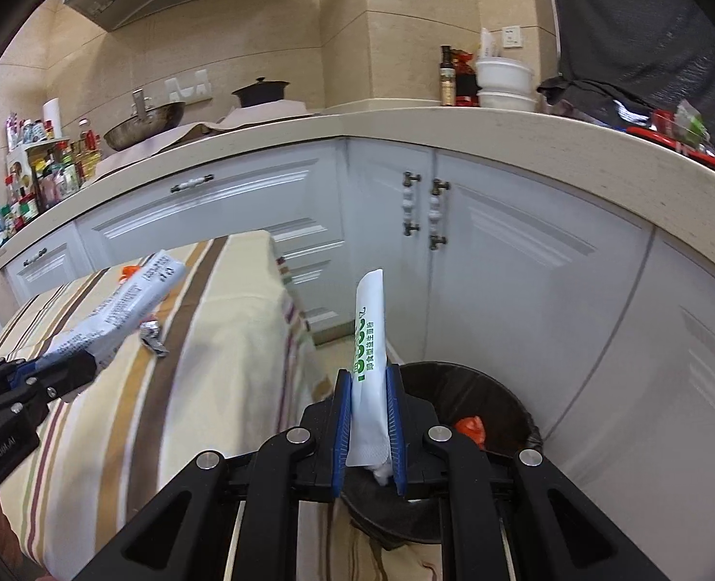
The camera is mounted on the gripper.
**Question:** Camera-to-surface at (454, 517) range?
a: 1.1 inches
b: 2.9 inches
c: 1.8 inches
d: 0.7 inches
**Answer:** c

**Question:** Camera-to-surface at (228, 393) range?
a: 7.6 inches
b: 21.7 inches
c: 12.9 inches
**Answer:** a

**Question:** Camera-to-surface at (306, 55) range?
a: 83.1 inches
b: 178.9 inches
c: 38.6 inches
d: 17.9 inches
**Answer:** c

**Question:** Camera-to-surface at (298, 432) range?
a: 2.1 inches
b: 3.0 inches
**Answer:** b

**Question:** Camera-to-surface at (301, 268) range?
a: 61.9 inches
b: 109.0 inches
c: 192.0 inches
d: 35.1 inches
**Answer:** d

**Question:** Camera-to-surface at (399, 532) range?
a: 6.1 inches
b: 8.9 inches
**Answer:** b

